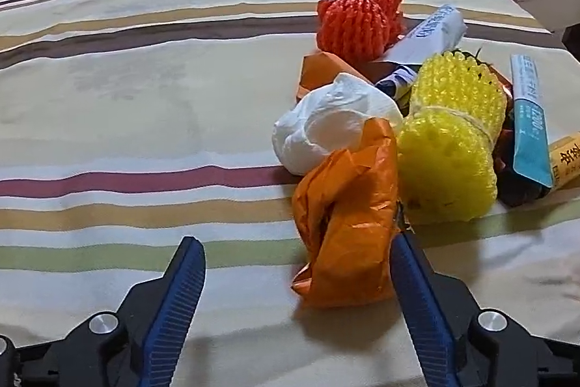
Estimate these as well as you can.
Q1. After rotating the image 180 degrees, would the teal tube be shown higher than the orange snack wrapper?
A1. no

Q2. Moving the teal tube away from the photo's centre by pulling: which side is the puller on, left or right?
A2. right

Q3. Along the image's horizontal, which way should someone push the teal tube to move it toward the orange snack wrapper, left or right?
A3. left

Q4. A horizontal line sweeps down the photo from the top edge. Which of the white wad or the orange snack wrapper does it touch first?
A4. the white wad

